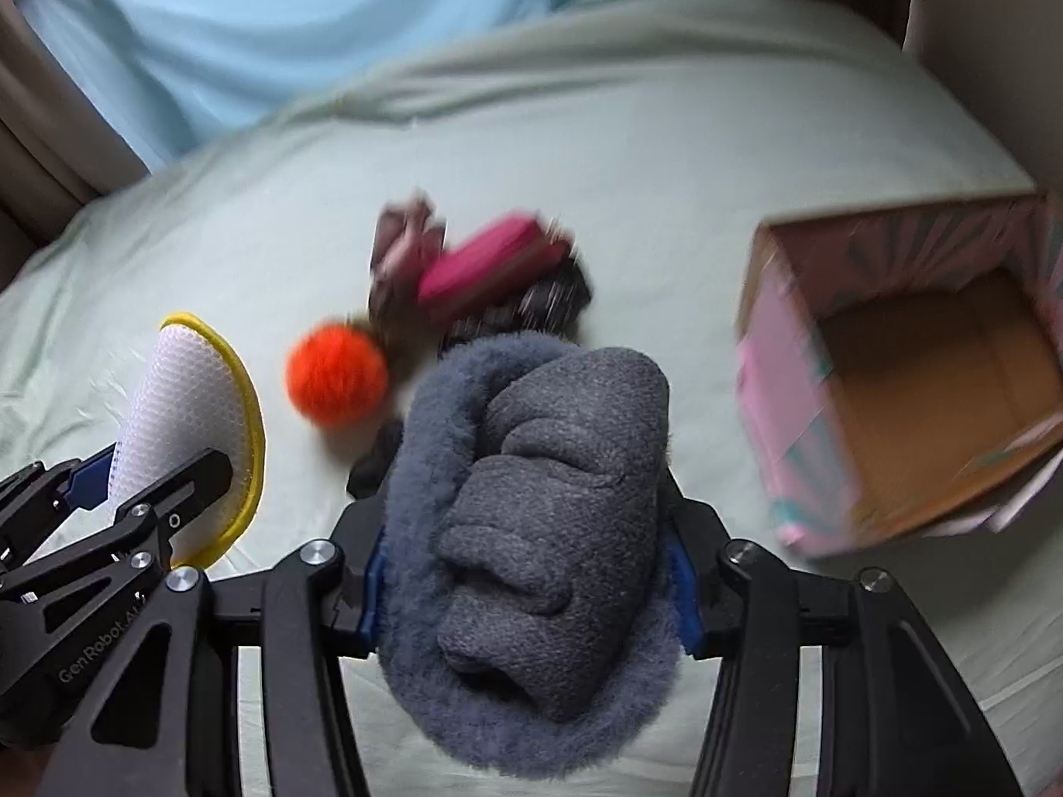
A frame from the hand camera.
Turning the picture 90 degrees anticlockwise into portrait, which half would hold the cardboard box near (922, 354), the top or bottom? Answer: top
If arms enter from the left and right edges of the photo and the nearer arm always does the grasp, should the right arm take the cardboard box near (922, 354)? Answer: yes
